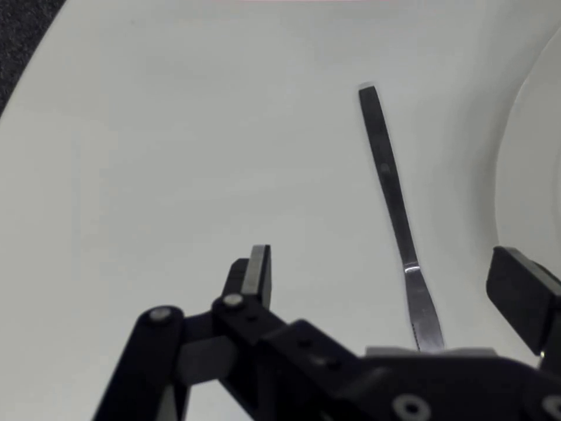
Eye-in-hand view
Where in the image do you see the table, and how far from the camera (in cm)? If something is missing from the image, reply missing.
165,175, 24.4 cm
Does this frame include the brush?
No.
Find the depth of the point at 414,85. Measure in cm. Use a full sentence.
The distance from the camera to the point at 414,85 is 22.7 cm.
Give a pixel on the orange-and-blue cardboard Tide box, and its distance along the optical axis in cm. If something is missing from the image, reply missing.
missing
